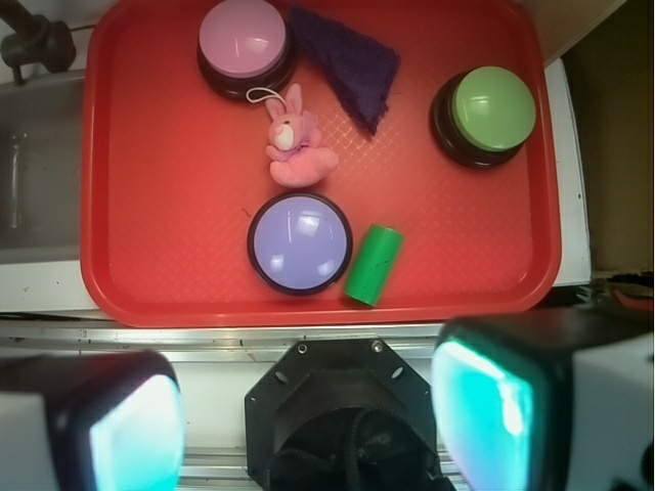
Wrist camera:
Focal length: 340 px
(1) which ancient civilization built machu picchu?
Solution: the inca
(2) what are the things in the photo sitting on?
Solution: they're on a red plastic tray with a textured surface.
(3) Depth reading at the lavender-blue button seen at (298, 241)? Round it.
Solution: 25 centimetres.
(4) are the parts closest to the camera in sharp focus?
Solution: no, they're blurry
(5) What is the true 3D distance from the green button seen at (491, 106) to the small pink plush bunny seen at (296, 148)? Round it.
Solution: It comes to 16 centimetres.
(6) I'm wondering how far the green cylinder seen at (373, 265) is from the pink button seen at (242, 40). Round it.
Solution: About 20 centimetres.
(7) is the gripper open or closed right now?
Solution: it's open, with a wide gap between its two fingers.
